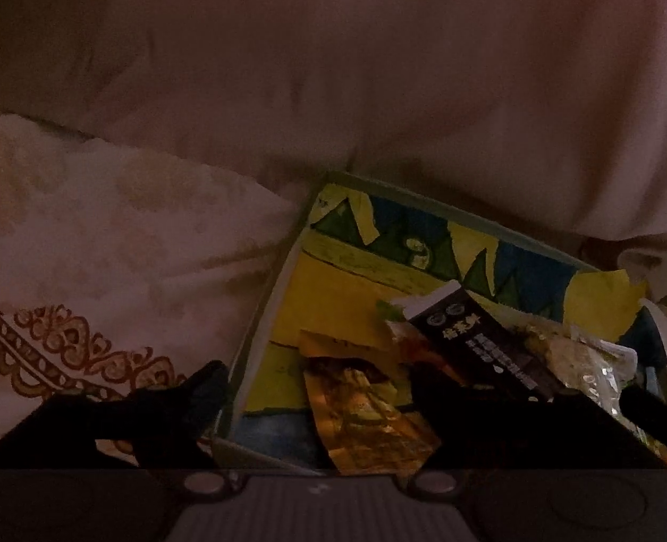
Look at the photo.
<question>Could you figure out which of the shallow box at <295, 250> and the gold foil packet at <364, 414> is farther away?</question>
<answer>The shallow box, by depth.</answer>
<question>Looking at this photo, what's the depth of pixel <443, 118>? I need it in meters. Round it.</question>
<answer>The camera is 0.40 meters from pixel <443, 118>.</answer>
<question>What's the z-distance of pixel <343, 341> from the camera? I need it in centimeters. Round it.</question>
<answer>Pixel <343, 341> sits about 24 centimeters away.</answer>
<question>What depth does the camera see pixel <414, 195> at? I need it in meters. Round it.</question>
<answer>That's 0.35 meters.</answer>
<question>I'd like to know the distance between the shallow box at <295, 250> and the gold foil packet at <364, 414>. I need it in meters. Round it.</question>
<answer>Looks like 0.12 meters.</answer>
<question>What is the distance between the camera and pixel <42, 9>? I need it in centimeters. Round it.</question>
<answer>Around 35 centimeters.</answer>
